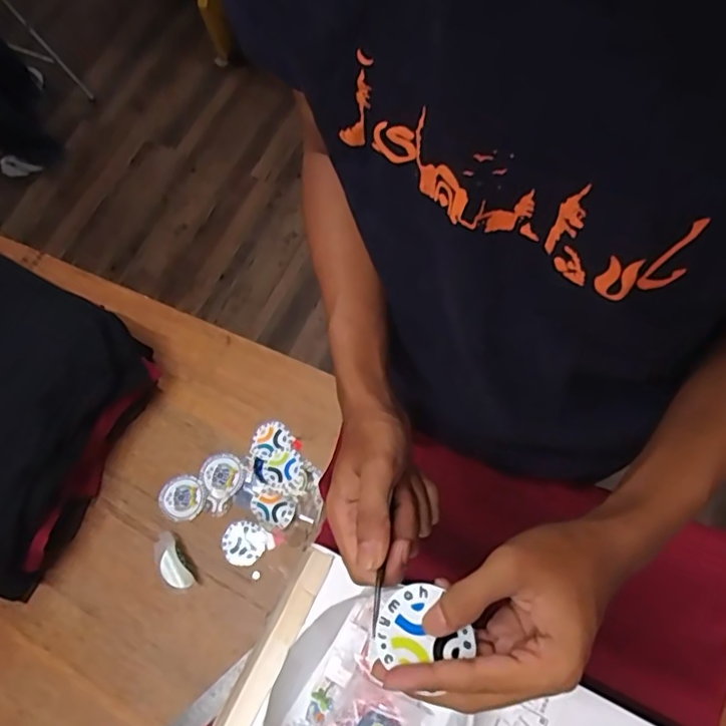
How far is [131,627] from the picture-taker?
0.703 meters

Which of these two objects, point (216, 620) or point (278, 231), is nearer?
point (216, 620)

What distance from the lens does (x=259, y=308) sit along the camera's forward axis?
1.758 meters

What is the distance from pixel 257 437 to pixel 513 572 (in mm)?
521

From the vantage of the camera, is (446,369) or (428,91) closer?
(428,91)

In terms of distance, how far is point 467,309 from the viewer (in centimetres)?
39.1

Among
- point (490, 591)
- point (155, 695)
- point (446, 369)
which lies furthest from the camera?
point (155, 695)

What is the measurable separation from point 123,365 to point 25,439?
145mm

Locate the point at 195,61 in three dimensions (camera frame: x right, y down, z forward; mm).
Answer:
(-653, -1172, 2214)

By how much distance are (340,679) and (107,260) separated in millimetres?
1740

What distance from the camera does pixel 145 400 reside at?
0.815 metres

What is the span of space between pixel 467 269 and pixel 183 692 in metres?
0.614

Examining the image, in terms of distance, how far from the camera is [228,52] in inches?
85.55

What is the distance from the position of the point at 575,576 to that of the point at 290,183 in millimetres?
1791

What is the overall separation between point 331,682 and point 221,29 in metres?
2.231

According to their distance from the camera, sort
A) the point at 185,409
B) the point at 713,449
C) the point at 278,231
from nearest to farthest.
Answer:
the point at 713,449
the point at 185,409
the point at 278,231

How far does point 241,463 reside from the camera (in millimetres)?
770

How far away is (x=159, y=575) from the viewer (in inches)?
28.70

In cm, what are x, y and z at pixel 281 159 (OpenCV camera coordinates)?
(-28.2, -70.0, 196.1)

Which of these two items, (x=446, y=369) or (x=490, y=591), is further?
(x=446, y=369)

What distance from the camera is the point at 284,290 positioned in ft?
5.756

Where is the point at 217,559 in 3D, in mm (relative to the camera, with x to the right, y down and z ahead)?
(-187, 251, 730)

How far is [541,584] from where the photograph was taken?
0.319 meters
